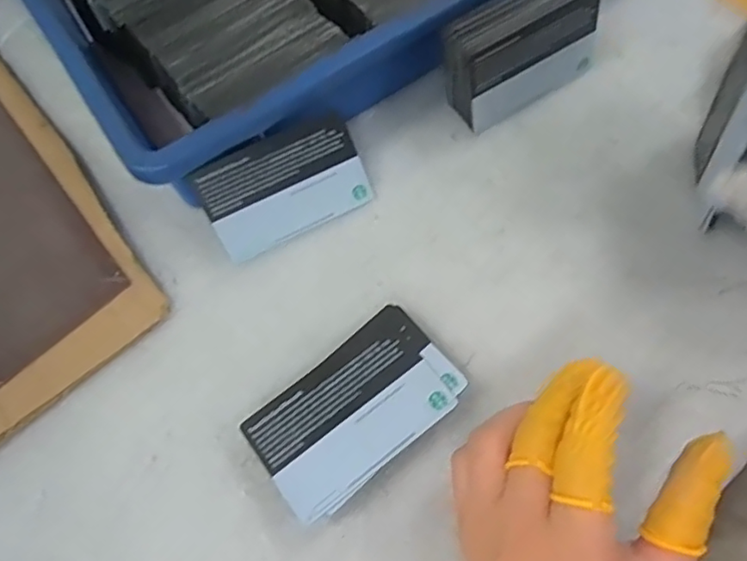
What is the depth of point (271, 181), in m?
0.310
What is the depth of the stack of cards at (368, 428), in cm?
27.7
